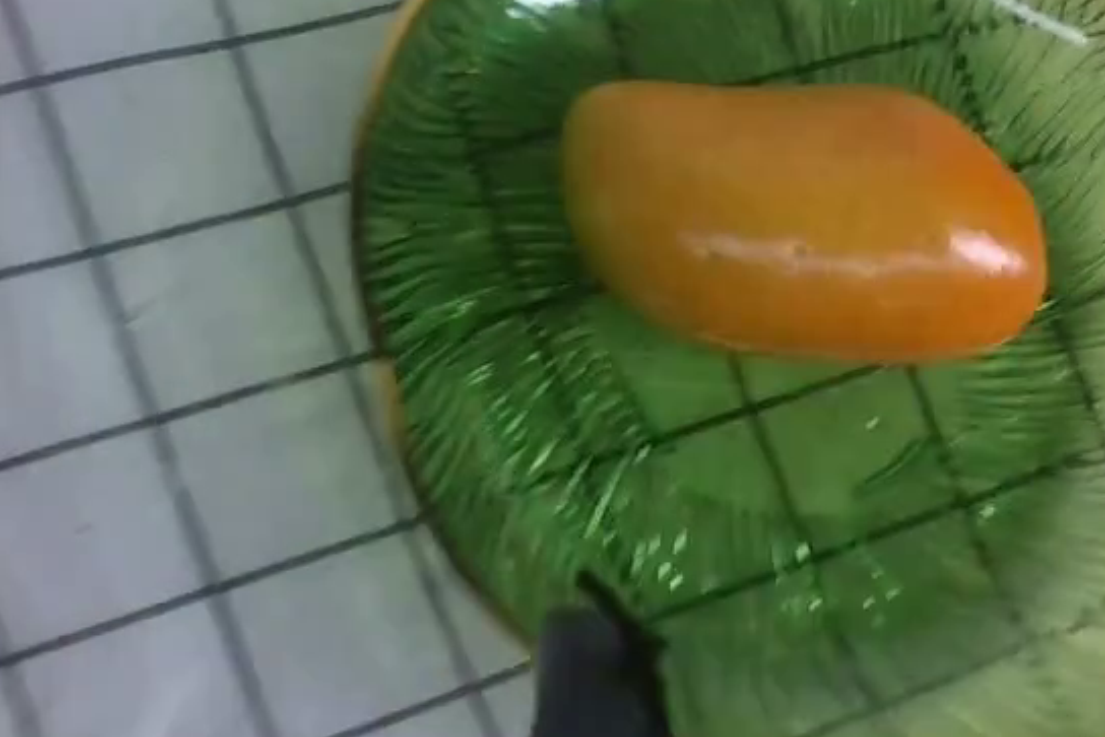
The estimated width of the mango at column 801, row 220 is 6.0 centimetres.
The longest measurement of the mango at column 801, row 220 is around 10.6 centimetres.
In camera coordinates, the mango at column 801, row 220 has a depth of 38.9 centimetres.
